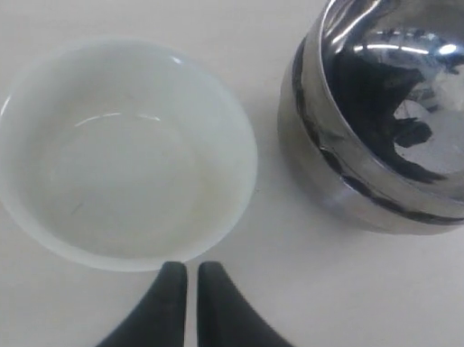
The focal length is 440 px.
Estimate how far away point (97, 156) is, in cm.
25.5
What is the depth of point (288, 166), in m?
0.29
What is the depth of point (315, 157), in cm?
22.6
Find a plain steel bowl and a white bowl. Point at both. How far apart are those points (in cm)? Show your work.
Plain steel bowl: pixel (385, 113), depth ≈ 25.8 cm
White bowl: pixel (123, 153), depth ≈ 26.0 cm
Difference in the image plane ≈ 15.4 cm
Depth difference = 26.0 - 25.8 = 0.2 cm
Distance = √(difference in the image plane² + depth difference²) = √(15.4² + 0.2²) = 15.4 cm
